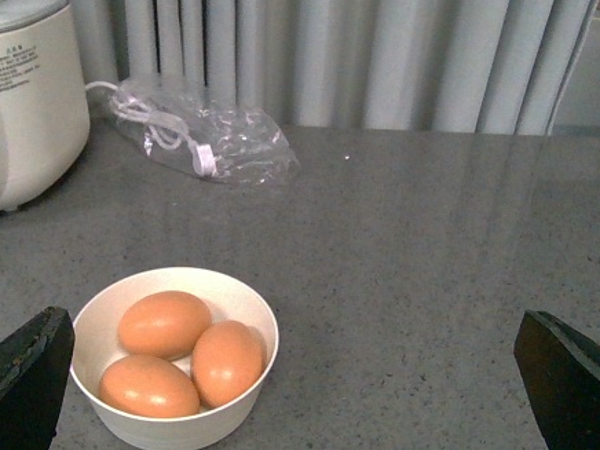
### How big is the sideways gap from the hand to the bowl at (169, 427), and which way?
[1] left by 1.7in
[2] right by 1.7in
[1]

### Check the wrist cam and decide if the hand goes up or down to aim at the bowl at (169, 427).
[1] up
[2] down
[2]

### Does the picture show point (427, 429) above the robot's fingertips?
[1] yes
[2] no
[2]

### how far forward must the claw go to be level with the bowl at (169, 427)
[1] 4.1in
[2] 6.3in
[1]

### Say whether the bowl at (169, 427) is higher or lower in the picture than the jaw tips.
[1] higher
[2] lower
[2]

